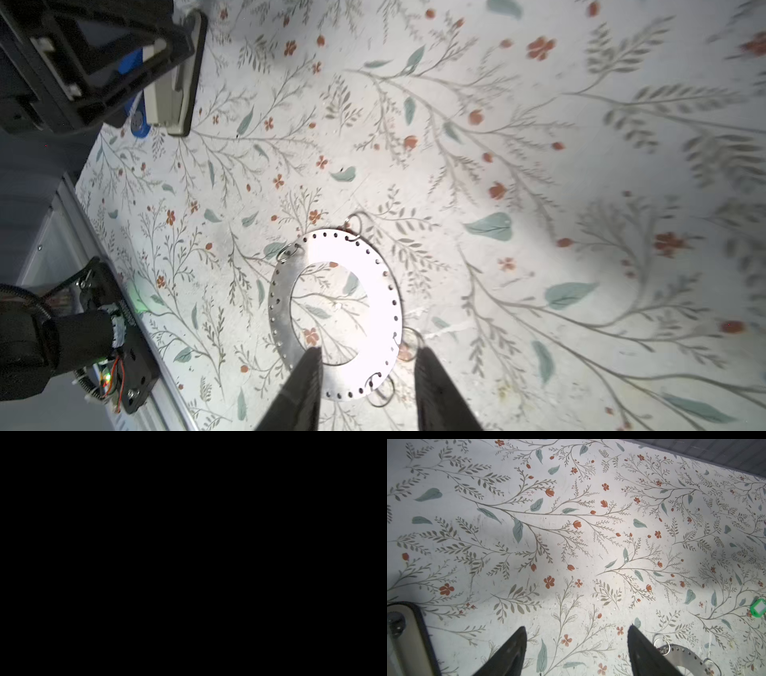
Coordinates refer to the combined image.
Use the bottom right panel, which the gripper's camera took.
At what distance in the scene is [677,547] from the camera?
0.278m

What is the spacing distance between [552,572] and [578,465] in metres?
0.215

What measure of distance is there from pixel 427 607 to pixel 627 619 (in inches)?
10.59

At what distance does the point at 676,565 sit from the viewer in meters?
0.265

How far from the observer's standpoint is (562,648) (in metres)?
0.182

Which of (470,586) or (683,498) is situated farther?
(683,498)

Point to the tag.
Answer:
(758, 608)

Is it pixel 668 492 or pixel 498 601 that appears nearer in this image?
pixel 498 601

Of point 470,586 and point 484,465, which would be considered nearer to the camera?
point 470,586

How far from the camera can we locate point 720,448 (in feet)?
1.317

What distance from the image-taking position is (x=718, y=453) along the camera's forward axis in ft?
1.355

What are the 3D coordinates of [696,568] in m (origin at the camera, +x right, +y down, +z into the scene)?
(0.249, 0.021, 0.276)

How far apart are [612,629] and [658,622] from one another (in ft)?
0.276

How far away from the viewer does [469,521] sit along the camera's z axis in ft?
0.648

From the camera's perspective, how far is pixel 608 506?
26.5 centimetres

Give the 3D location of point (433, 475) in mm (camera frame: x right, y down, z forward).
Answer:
(-219, -118, 203)

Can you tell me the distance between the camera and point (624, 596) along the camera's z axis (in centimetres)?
22.3

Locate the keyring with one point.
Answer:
[662, 646]

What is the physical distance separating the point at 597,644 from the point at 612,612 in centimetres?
4.9
